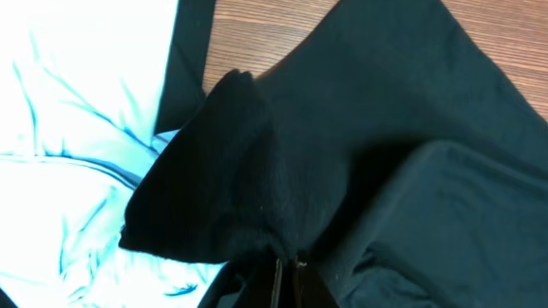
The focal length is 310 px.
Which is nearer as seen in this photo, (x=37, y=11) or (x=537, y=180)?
(x=37, y=11)

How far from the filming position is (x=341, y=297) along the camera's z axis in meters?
0.366

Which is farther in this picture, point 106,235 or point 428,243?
point 428,243

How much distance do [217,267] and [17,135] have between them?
25.6 cm

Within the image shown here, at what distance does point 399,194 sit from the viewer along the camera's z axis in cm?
36.8

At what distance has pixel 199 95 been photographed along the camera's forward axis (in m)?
0.343

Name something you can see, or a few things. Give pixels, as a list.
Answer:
- black shirt (218,161)

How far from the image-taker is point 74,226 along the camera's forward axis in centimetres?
34.2

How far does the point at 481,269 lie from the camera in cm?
39.0

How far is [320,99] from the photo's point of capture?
0.359 metres

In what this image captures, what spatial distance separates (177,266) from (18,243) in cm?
16.8

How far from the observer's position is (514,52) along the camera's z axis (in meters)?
0.366

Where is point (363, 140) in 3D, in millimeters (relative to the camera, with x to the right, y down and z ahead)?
(107, -16, 366)

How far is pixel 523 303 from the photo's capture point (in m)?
0.397

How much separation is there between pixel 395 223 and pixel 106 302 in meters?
0.345

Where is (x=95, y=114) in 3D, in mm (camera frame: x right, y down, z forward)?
(-188, -42, 331)

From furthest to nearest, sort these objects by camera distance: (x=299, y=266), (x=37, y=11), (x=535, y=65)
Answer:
(x=535, y=65)
(x=37, y=11)
(x=299, y=266)

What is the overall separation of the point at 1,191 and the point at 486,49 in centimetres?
57.4
